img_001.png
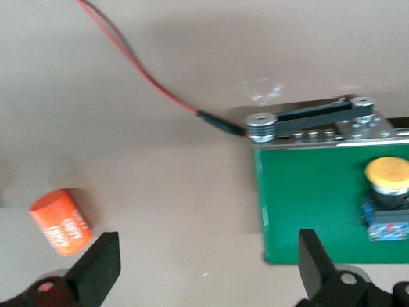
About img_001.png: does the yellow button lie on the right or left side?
right
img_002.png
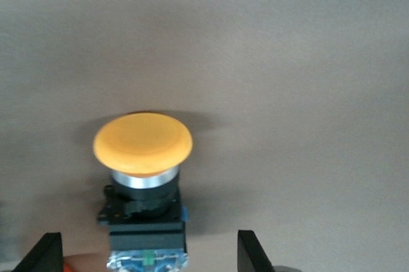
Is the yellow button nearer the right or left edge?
left
